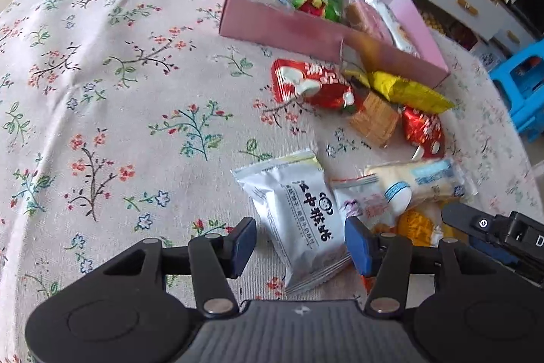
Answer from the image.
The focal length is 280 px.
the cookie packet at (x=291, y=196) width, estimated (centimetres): 4
